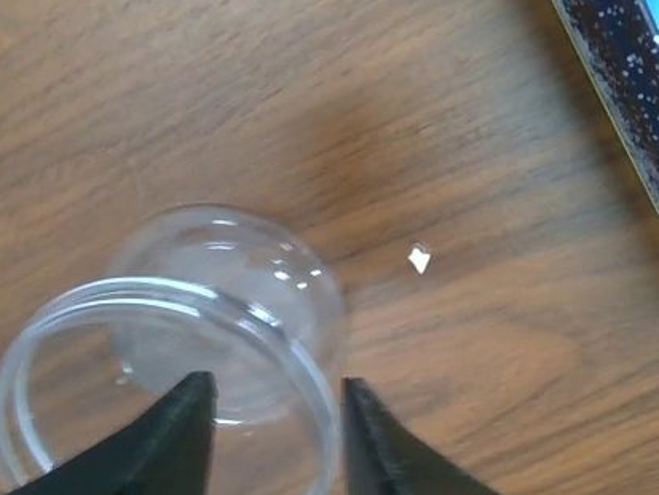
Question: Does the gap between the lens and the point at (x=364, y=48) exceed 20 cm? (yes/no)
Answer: no

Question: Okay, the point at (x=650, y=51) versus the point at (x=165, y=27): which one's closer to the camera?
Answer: the point at (x=650, y=51)

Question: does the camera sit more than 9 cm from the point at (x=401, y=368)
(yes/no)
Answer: yes

